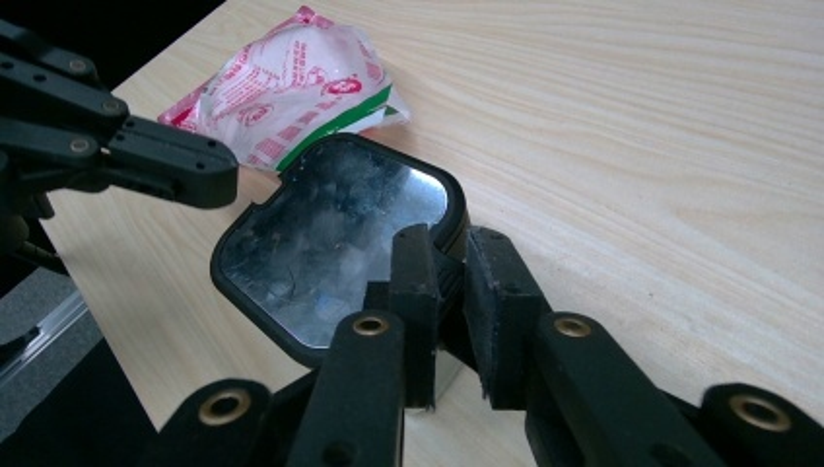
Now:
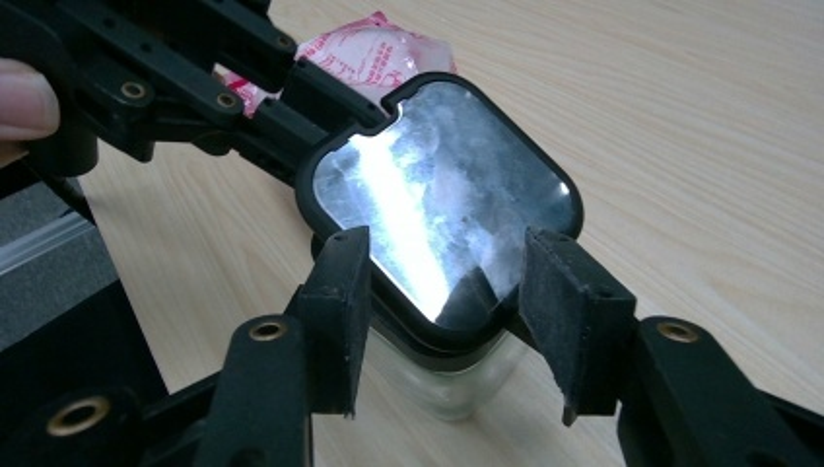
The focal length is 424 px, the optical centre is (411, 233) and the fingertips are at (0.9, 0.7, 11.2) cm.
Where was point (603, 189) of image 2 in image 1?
[551, 136]
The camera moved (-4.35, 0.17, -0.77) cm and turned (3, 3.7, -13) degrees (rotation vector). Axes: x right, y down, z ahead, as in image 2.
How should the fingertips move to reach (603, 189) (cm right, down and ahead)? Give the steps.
Match in image 1: (551, 136)
Lens distortion: small
Corrected for the turn = (551, 136) rotated by (-3, -3.7, 13) degrees = (535, 190)
Parallax in x = 535 - 603 = -68 px
Pixels from centre = 535 - 411 = 124 px
Depth = (focal length · move right - pixels from centre · move ahead) / parallax = (424 · (-4.35) - 124 · (-0.77)) / (-68) = (-1844.4 - (-95.48)) / (-68) = -1748.92 / (-68) = 25.7 cm
Right of the camera = (x - centre x) · depth / focal length = (603 - 411) · 25.7 / 424 = 11.6 cm
Down from the camera = (y - centre y) · depth / focal length = (189 - 233) · 25.7 / 424 = -2.7 cm
From the fingertips = (right, down, depth) - fingertips = (11.6, -2.7, 25.7) - (0.9, 0.7, 11.2) = (10.7, -3.4, 14.5) cm
Between the fingers? no
